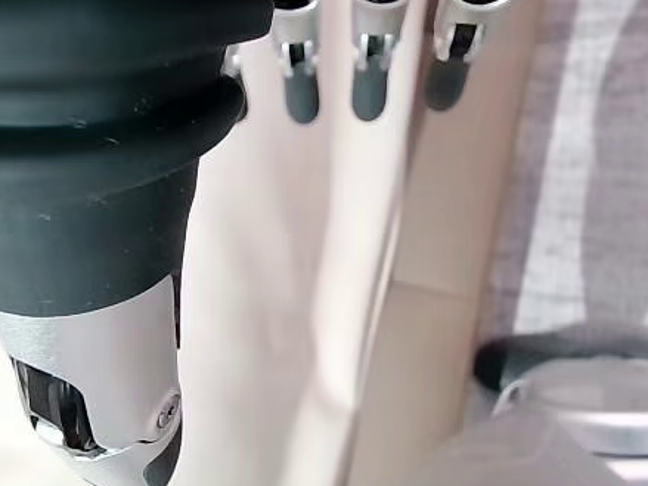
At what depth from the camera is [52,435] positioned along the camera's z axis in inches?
2.60

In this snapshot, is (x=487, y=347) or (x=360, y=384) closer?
(x=360, y=384)

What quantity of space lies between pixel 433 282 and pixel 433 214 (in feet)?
0.184

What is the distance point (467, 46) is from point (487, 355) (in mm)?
504

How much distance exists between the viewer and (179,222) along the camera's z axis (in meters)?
0.062

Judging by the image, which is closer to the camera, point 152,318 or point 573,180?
point 152,318

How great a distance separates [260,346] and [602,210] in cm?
48.6

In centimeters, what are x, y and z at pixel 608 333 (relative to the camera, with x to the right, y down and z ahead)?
(32.8, 10.3, 55.9)

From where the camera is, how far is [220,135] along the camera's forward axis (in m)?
0.062

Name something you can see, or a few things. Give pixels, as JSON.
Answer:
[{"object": "grey rug", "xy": [645, 151]}]

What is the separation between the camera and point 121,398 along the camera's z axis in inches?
2.64

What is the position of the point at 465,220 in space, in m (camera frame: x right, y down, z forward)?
(0.117, -0.019, 0.392)

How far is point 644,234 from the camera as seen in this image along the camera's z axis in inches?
22.12

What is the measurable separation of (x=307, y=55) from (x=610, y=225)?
545mm

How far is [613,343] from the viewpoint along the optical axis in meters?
0.557

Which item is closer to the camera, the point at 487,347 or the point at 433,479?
the point at 433,479

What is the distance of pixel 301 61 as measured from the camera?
155mm

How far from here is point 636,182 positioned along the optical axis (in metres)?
0.572
